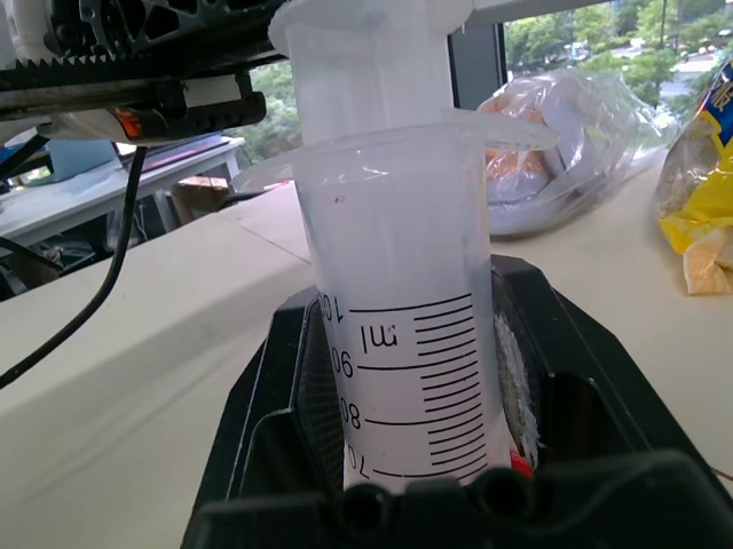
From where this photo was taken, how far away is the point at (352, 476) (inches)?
3.5 inches or so.

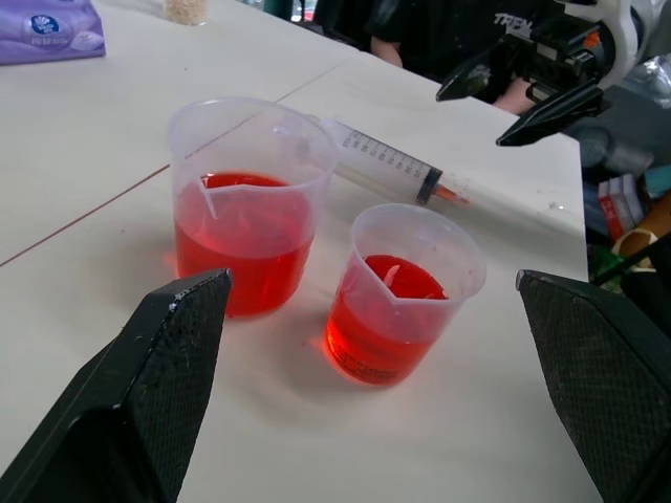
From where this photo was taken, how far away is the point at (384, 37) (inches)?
41.9 inches or so.

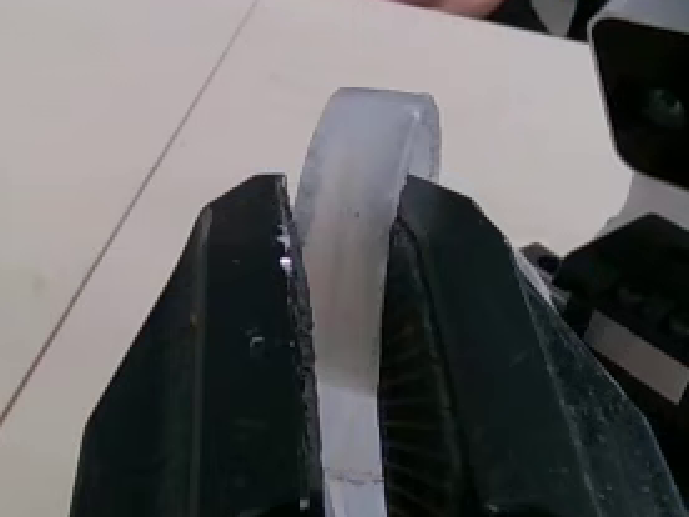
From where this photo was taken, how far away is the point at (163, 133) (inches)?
18.1 inches or so.

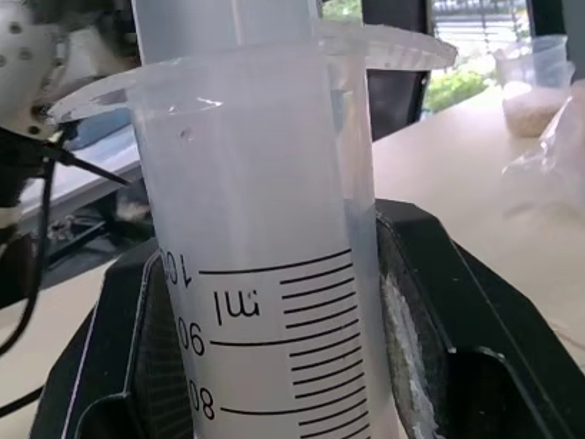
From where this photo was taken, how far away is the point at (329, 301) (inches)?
3.0 inches or so.

